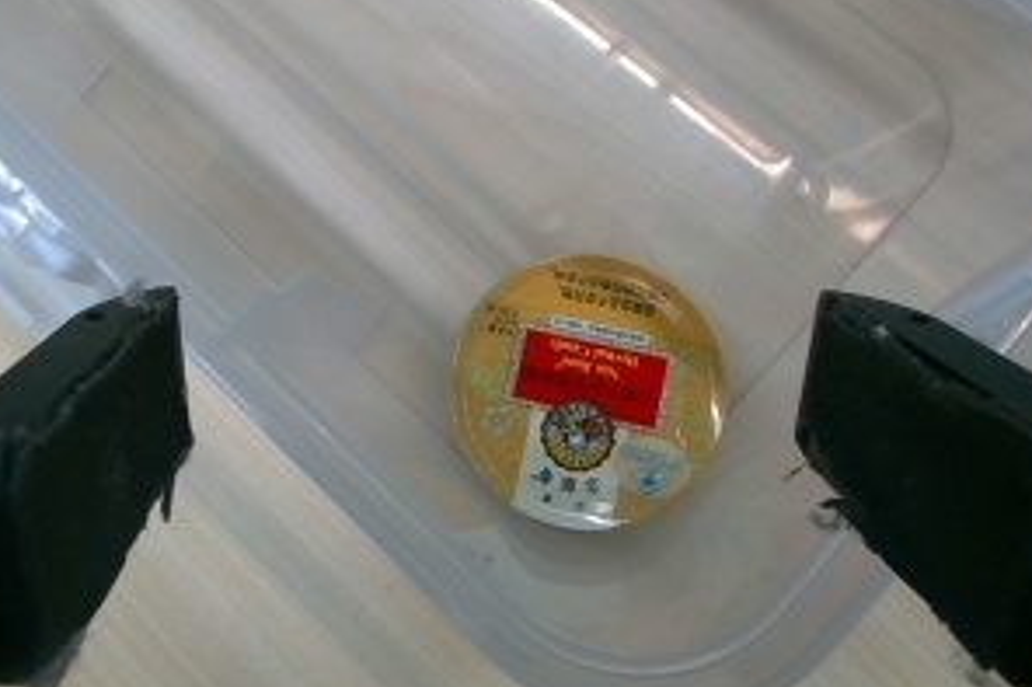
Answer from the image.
Q1. Depth to the round gold tin, please. [metres] Answer in JSON.
A1. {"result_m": 0.189}

Q2. Give your best guess for how wide the round gold tin is. [metres] Answer in JSON.
A2. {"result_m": 0.067}

